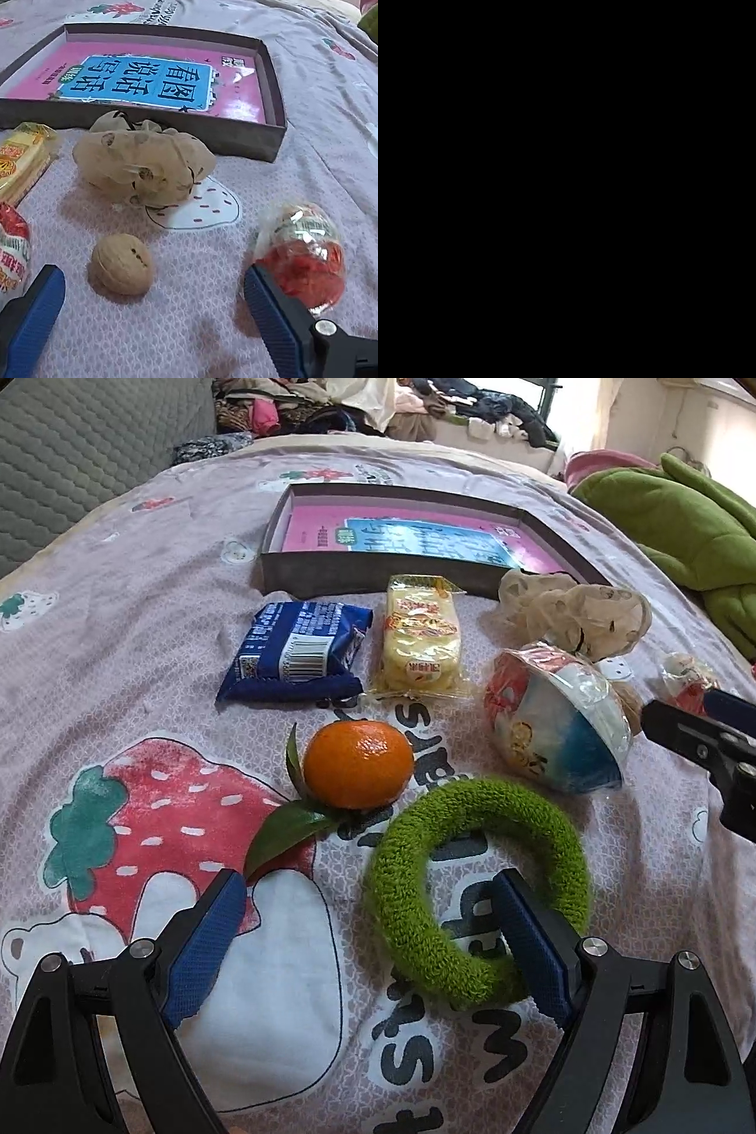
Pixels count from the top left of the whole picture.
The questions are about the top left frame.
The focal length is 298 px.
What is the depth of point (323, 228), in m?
0.135
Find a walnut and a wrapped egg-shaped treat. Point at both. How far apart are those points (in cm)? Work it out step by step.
Walnut: at (122, 262), depth ≈ 14.4 cm
Wrapped egg-shaped treat: at (304, 253), depth ≈ 12.9 cm
Offset in the image plane ≈ 8.9 cm
Depth offset = 14.4 - 12.9 = 1.5 cm
Distance = sqrt(offset in the image plane^2 + depth offset^2) = sqrt(8.9^2 + 1.5^2) = 9.0 cm
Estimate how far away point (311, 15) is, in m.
0.616
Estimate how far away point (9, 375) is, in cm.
6.0
